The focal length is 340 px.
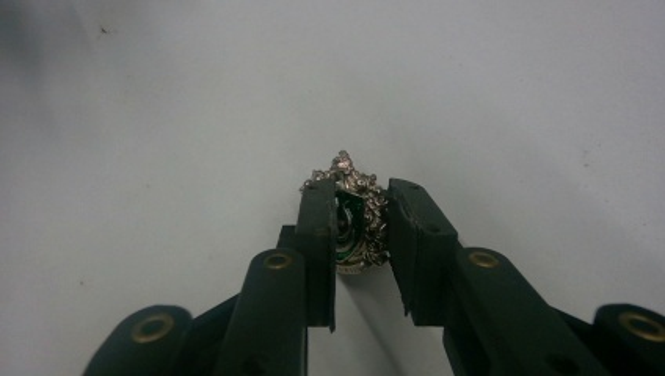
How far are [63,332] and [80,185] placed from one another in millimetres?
58

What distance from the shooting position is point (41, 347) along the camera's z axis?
11.7 centimetres

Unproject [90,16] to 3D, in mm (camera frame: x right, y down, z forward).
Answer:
(-132, -94, 185)

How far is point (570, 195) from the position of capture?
120 millimetres

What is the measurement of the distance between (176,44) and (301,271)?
0.154m

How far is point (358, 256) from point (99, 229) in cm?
10.6

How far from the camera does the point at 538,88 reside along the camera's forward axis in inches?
5.44

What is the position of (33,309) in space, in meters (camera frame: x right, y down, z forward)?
(-0.108, 0.044, 0.123)

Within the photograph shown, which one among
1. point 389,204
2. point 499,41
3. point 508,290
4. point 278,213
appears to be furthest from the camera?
point 499,41

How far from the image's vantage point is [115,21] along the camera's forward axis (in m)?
0.181

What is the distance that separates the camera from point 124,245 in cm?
12.9

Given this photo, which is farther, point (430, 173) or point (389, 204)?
point (430, 173)

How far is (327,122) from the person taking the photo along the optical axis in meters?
0.142

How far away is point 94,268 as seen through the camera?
0.416 feet

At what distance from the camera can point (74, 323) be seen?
0.119m

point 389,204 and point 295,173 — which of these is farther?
point 295,173

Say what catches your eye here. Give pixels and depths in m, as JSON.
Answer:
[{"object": "small silver-and-green crest badge", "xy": [352, 218], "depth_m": 0.096}]

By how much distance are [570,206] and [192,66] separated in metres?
0.169
